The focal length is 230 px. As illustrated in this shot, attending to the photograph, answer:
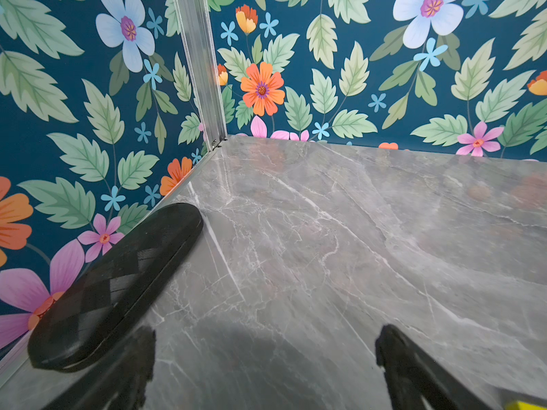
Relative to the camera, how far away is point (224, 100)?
1.547ft

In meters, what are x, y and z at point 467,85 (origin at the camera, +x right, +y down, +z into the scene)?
(0.283, -0.164, 0.338)

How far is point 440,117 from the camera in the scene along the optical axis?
370 mm

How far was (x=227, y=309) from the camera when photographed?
199 millimetres

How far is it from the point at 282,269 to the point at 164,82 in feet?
1.05

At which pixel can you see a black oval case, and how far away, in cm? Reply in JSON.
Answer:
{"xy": [113, 283], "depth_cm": 17.9}

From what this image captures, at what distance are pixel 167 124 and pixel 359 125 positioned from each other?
0.33 metres

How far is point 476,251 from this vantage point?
234 mm

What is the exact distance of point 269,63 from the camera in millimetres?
409

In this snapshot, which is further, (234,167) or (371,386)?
(234,167)

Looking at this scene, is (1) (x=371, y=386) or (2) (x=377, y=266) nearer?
(1) (x=371, y=386)

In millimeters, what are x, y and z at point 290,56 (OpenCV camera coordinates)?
(28, -238, 393)

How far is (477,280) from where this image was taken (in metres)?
0.21

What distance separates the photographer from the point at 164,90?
0.35m

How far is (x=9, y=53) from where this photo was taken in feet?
0.63

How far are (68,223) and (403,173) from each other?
0.43 m

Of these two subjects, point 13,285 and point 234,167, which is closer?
point 13,285

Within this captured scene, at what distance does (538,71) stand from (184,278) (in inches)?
19.78
